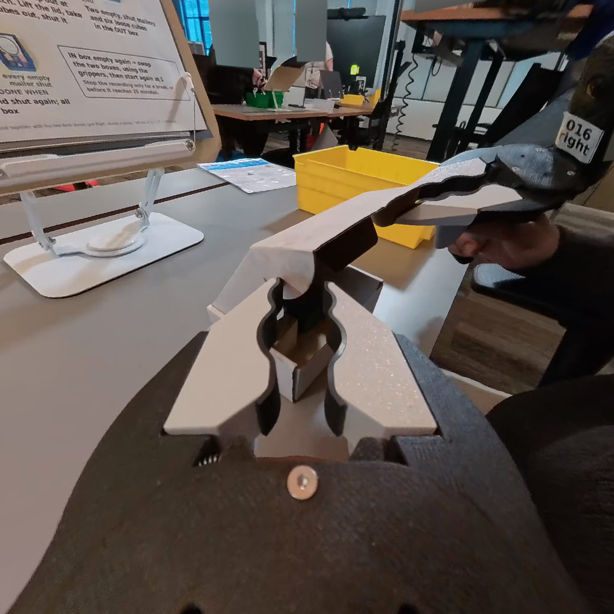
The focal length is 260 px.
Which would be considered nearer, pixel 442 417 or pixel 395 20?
pixel 442 417

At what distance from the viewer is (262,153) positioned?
10.454 feet

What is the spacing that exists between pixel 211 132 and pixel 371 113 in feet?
12.435

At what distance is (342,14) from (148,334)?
22.935ft

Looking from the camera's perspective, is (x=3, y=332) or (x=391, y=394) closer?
(x=391, y=394)

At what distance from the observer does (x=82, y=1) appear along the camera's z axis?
0.253 metres

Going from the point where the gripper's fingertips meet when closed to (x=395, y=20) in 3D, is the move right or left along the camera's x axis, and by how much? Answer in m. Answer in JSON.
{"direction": "right", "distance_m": 0.301}

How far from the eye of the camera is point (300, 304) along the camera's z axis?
0.235 metres

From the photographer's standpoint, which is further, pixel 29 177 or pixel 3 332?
pixel 3 332

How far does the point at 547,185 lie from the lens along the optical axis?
216mm

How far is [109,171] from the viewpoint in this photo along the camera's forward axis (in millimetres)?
279

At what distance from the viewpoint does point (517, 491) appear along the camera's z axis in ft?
0.173

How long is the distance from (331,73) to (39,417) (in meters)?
4.253

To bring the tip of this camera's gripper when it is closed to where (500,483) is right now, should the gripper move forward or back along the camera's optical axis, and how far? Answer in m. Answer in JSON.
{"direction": "back", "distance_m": 0.099}

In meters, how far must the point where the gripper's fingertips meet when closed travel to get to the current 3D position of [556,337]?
1.823

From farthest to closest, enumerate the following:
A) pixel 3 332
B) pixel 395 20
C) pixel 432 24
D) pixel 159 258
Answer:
1. pixel 432 24
2. pixel 395 20
3. pixel 159 258
4. pixel 3 332

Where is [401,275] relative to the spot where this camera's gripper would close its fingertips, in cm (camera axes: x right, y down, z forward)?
(14.5, -3.3, 24.3)

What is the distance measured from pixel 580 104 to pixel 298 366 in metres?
0.300

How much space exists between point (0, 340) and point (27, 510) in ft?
0.605

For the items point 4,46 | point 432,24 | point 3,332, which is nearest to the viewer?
point 4,46

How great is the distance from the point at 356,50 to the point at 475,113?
434.8cm

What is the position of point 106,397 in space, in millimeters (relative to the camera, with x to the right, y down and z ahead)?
(-170, 76, 219)

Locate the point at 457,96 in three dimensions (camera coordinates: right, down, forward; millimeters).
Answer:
(791, -1106, 1351)

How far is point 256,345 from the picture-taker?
8.9cm

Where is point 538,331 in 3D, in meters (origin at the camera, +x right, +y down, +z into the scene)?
(1.264, 0.135, 1.405)

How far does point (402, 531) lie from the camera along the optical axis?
0.145 ft

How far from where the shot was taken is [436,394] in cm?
7.2
